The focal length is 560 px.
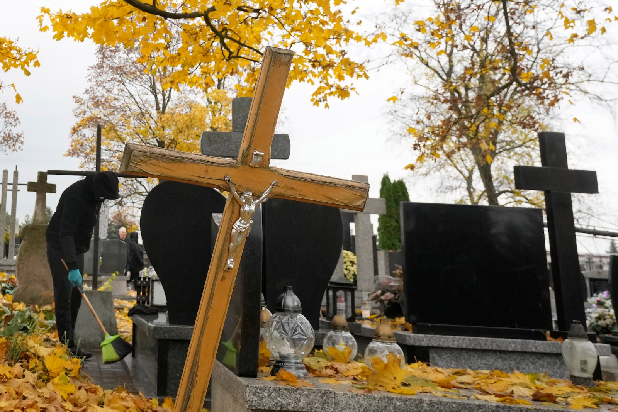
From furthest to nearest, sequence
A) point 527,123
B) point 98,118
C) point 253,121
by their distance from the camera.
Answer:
1. point 98,118
2. point 527,123
3. point 253,121

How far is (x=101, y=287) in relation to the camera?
40.9 ft

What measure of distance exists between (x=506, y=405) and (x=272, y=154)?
3623 millimetres

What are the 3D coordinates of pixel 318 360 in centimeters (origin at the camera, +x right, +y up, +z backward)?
(6, -99, -360)

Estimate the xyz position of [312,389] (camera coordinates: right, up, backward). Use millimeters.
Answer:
(18, -897, -2719)

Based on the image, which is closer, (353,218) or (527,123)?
(527,123)

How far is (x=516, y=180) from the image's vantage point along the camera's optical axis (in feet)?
20.3

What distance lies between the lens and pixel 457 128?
12992 millimetres

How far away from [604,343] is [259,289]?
5.78 m

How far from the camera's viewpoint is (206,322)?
8.53 ft

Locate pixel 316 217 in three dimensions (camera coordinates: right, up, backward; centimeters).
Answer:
(7, -11, -524)

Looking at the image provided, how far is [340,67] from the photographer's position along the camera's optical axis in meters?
7.87

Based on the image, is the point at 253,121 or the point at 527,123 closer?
the point at 253,121

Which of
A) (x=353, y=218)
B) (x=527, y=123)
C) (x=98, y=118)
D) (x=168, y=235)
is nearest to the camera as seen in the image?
(x=168, y=235)

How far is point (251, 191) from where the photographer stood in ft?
9.09

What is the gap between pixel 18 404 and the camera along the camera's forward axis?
313cm

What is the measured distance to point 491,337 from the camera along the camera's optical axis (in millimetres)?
5543

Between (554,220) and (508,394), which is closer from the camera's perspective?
(508,394)

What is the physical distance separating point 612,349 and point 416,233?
3.16m

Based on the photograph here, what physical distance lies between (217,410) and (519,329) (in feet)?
11.6

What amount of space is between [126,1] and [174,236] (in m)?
2.14

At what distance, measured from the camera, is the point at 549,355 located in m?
5.36

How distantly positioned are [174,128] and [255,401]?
740 inches
